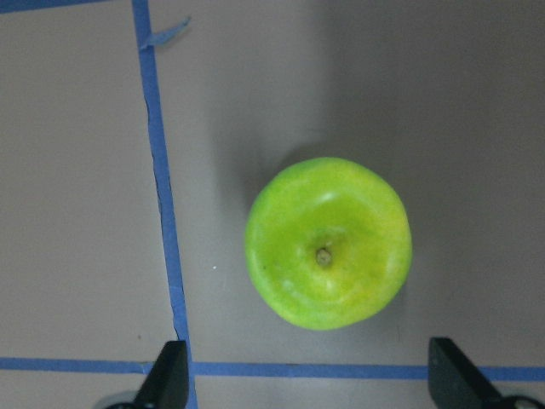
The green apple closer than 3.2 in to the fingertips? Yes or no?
yes

